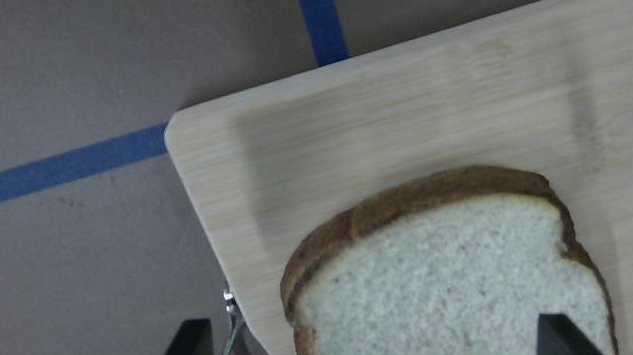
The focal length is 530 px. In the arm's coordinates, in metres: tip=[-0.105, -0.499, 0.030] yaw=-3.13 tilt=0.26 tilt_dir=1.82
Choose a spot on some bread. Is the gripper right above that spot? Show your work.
Bread: at (414, 296)
Where the gripper would land: (368, 311)
Gap right in the picture ≈ 0.014 m
Gap up in the picture ≈ 0.006 m
Picture right, in the arm's axes = (cos(yaw), sin(yaw)) = (cos(-3.13), sin(-3.13)) = (-1.000, -0.012)
Picture up, in the arm's axes = (-sin(yaw), cos(yaw)) = (0.012, -1.000)
Move = gap right × picture right + gap up × picture up = 0.014 × (-1.000, -0.012) + 0.006 × (0.012, -1.000) = (-0.014, -0.006) m
Goal = tip + move = (-0.105, -0.499) + (-0.014, -0.006) = (-0.119, -0.505) m
Distance to move = √((-0.014)² + (-0.006)²) = 0.015 m
Lined up (within 0.02 m)? 0.015 < 0.02, so yes
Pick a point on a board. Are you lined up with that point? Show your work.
Board: at (570, 88)
Where the gripper would land: (368, 311)
Gap right in the picture ≈ 0.060 m
Gap up in the picture ≈ 0.069 m
Picture right, in the arm's axes = (cos(yaw), sin(yaw)) = (cos(-3.13), sin(-3.13)) = (-1.000, -0.012)
Picture up, in the arm's axes = (-sin(yaw), cos(yaw)) = (0.012, -1.000)
Move = gap right × picture right + gap up × picture up = 0.060 × (-1.000, -0.012) + 0.069 × (0.012, -1.000) = (-0.059, -0.070) m
Goal = tip + move = (-0.105, -0.499) + (-0.059, -0.070) = (-0.164, -0.569) m
Distance to move = √((-0.059)² + (-0.070)²) = 0.092 m
Lined up (within 0.02 m)? 0.092 ≥ 0.02, so no
